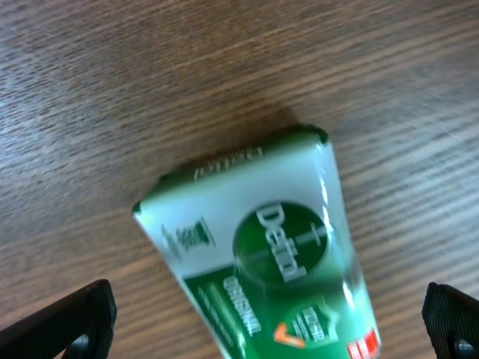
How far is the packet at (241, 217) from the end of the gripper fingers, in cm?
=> Looks like 3 centimeters.
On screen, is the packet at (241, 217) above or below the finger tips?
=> The packet at (241, 217) appears above the finger tips in the shot.
